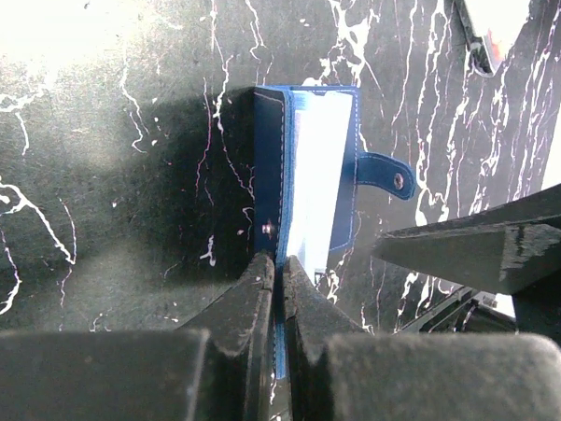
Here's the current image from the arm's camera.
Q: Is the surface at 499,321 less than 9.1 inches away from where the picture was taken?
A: no
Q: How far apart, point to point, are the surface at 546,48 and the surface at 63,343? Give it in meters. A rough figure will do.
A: 0.59 meters
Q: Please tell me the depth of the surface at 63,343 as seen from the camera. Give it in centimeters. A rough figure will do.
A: 3 centimeters
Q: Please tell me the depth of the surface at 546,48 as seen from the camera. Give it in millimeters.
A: 472 millimeters
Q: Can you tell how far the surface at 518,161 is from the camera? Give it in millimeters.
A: 500 millimeters
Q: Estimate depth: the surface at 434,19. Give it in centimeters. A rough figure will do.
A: 29 centimeters
